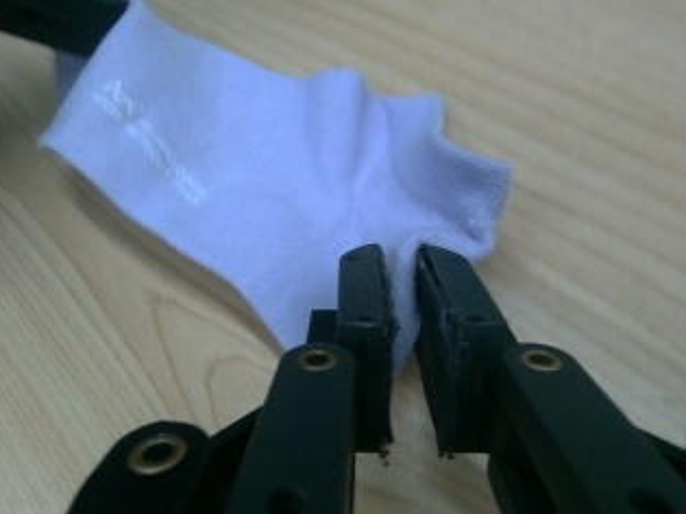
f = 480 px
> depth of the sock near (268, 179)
13.2cm
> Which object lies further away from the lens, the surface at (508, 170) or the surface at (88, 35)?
The surface at (88, 35)
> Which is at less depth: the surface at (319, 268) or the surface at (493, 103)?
The surface at (319, 268)
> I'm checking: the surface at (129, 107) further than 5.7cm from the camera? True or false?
True
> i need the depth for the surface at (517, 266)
12.0cm
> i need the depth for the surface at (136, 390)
12.6cm
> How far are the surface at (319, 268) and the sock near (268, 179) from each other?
3.6cm
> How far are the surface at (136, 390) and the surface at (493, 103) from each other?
13.4cm
